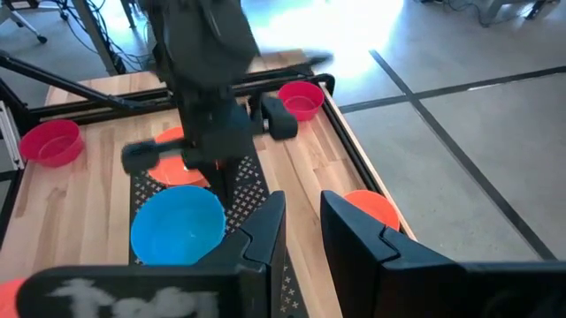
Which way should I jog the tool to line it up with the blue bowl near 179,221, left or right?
Left.
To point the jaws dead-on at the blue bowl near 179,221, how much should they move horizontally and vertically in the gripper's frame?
Shift 6.2 in to the left and 6.9 in down.
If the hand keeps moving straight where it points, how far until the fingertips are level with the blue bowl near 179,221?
Roughly 10.3 in ahead of the tips.
